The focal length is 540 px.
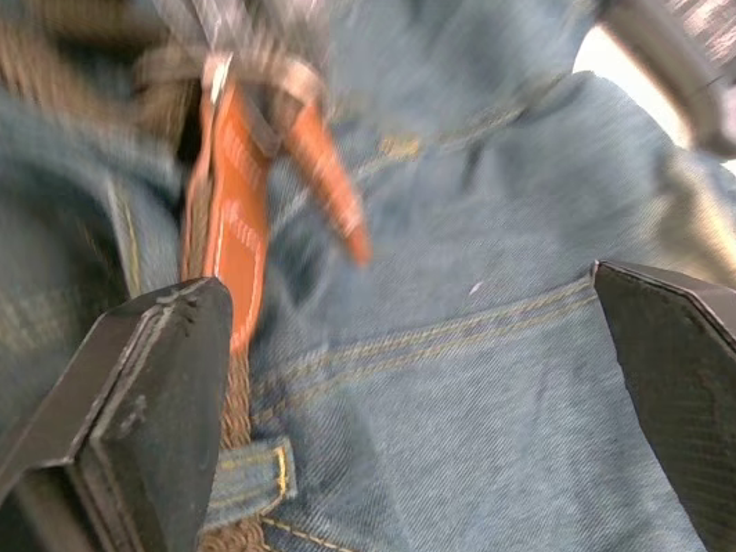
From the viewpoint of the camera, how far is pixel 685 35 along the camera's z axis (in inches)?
12.25

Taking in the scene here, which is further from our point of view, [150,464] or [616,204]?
[616,204]

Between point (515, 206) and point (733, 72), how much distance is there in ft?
0.681

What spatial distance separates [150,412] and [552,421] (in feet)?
0.535

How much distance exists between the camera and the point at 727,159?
0.329 m

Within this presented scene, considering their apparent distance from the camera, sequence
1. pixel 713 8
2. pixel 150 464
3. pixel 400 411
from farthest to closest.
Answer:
pixel 713 8
pixel 400 411
pixel 150 464

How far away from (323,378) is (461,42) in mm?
164

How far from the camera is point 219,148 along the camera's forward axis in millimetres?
111

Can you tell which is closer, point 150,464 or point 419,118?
point 150,464

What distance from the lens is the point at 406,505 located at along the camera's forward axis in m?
0.166

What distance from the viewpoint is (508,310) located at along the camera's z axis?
206 millimetres

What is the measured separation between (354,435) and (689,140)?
295 mm

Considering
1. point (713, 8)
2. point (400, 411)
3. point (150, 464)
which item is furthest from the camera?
point (713, 8)

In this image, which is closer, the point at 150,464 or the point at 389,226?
the point at 150,464

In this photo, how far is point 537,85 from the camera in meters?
0.231

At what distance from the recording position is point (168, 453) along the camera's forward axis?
0.068 meters

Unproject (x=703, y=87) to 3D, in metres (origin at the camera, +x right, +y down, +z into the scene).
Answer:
(0.201, -0.113, 0.315)

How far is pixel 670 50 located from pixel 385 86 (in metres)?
0.197

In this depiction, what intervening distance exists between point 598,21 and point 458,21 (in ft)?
0.470

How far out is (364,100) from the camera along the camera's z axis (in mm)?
236

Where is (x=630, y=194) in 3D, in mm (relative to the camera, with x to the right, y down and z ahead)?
(105, -33, 214)

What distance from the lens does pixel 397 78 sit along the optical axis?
24.1cm

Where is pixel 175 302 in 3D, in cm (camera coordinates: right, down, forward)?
(-2.8, 0.4, 7.9)
